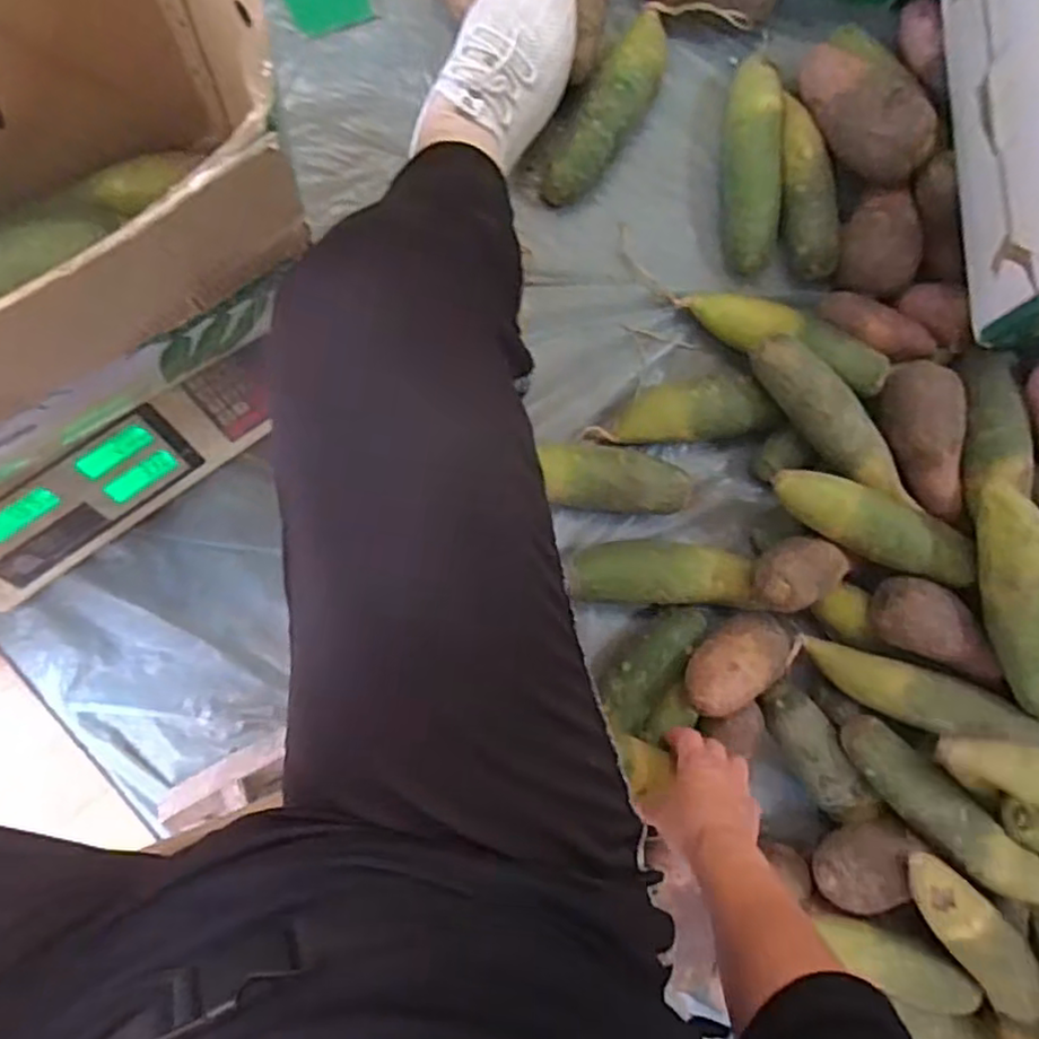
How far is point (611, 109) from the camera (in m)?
0.653
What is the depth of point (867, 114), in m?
0.635
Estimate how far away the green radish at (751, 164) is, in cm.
69.9
